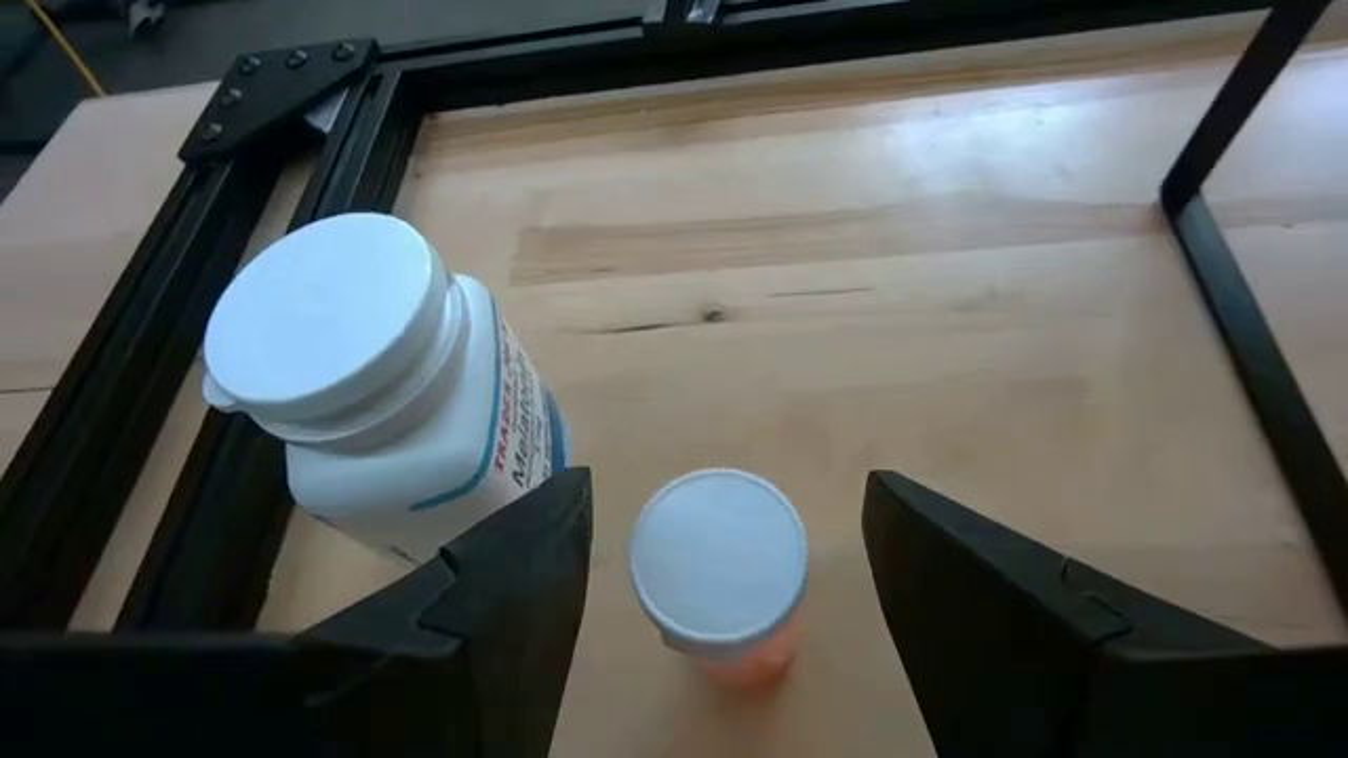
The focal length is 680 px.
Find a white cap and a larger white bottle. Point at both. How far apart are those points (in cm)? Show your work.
White cap: pixel (719, 567), depth ≈ 9.3 cm
Larger white bottle: pixel (380, 390), depth ≈ 10.5 cm
Difference across the image ≈ 5.7 cm
Depth difference = 10.5 - 9.3 = 1.2 cm
Distance = √(difference across the image² + depth difference²) = √(5.7² + 1.2²) = 5.8 cm
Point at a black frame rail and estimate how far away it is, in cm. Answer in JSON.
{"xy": [140, 367], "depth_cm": 20.5}
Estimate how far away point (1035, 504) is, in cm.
15.9
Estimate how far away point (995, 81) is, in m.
0.235
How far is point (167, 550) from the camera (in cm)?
16.1
